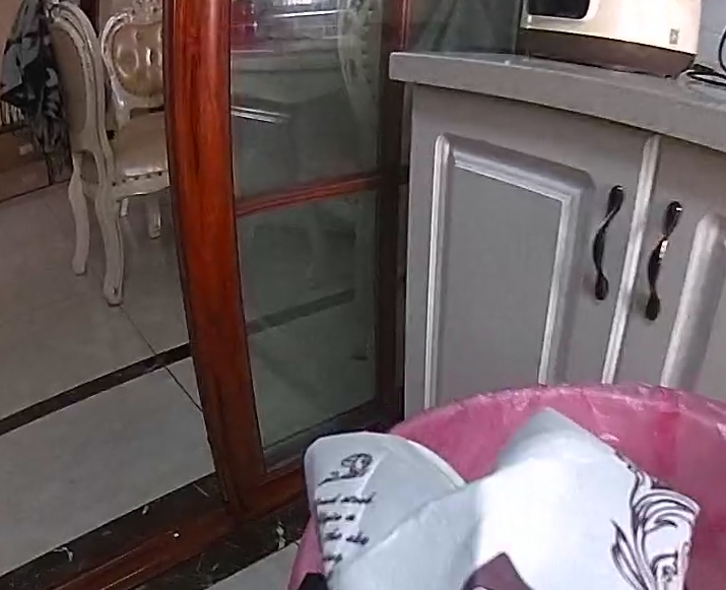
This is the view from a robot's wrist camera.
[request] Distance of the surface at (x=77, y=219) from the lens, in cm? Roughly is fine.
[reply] 223 cm.
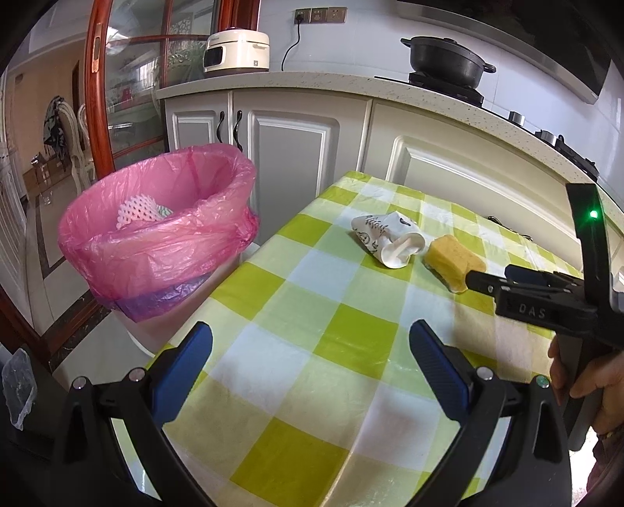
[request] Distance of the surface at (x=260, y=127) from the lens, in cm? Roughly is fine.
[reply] 55 cm.
